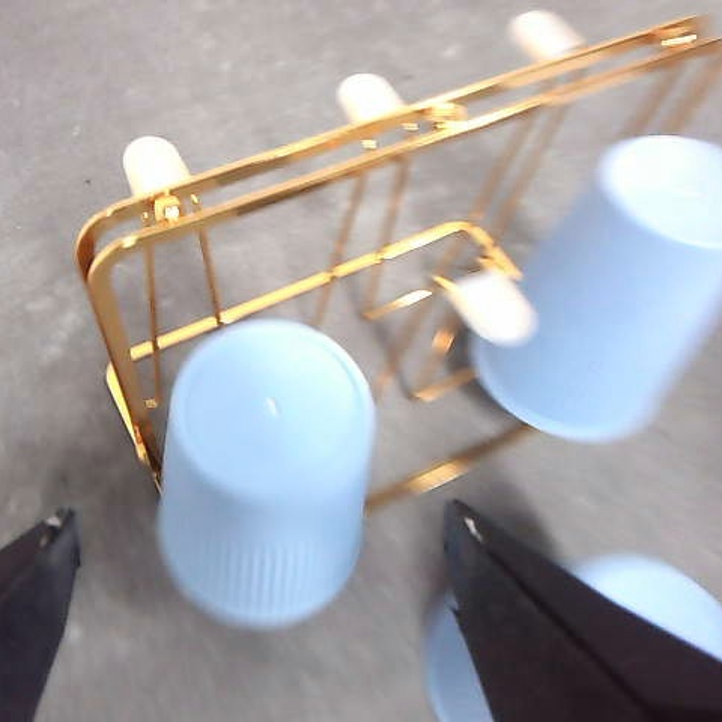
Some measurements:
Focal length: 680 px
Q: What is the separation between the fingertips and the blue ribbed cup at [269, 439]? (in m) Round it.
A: 0.07
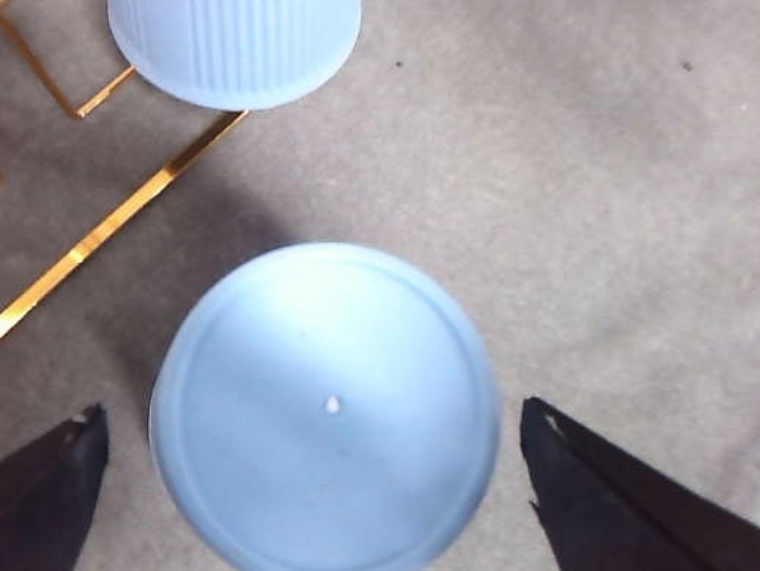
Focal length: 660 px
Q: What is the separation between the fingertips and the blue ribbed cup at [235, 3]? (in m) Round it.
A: 0.11
